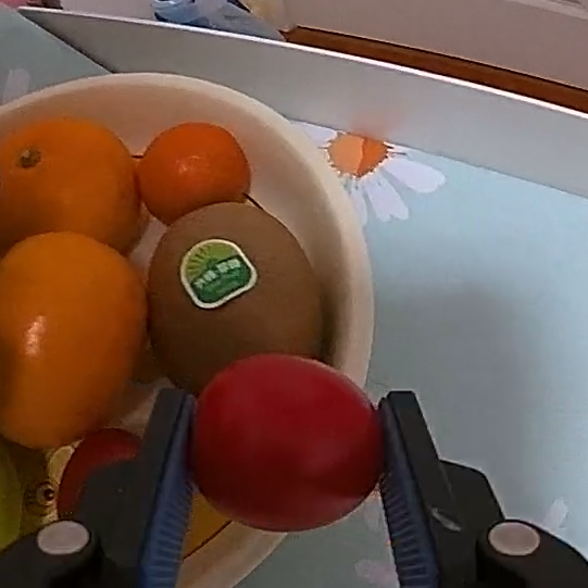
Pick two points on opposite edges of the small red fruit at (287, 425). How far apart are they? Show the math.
True span ≈ 3.0 cm
Edges: (287, 355), (287, 532)
Apparent span = 532 − 355 = 177 px
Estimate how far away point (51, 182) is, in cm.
20.0
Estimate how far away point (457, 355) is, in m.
0.197
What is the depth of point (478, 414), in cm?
18.6
